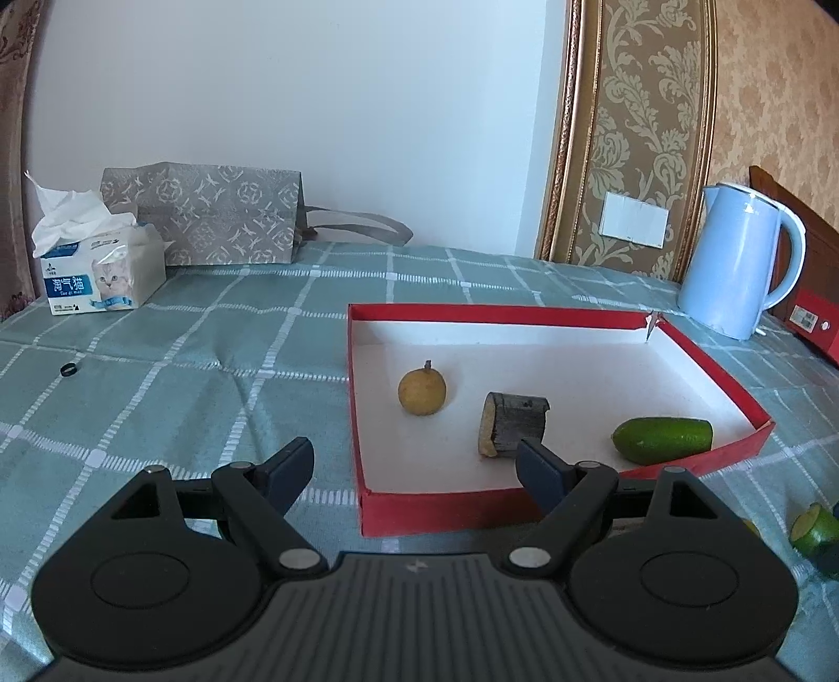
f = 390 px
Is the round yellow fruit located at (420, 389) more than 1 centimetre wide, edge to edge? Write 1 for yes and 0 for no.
1
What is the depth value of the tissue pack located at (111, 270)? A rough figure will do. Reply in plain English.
30 centimetres.
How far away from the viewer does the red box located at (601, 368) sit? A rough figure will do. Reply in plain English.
Roughly 32 centimetres.
